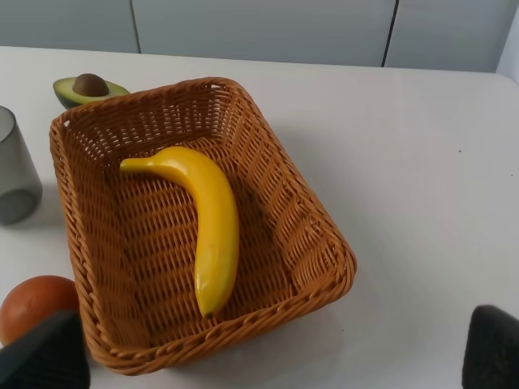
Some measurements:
(1) Wider than 10 centimeters? I mean the basket at [311, 236].
Solution: Yes
(2) Checking: how far is the basket at [311, 236] from my camera right now (centimetres)?
Solution: The basket at [311, 236] sits about 41.0 centimeters away.
(3) Estimate the real-world distance between the banana at [207, 220] and the basket at [311, 236]. [centimetres]
Solution: I get 9.1 centimeters.
